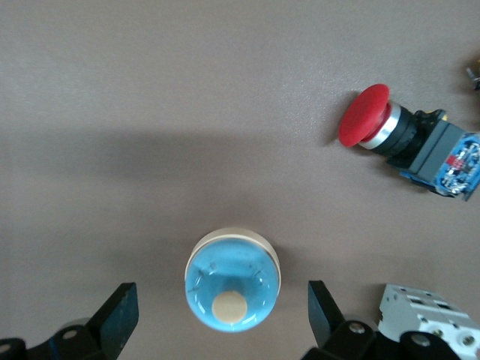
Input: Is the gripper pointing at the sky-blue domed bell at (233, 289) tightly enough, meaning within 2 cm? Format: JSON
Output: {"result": true}
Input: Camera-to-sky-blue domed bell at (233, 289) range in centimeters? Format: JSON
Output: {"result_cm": 16.5}
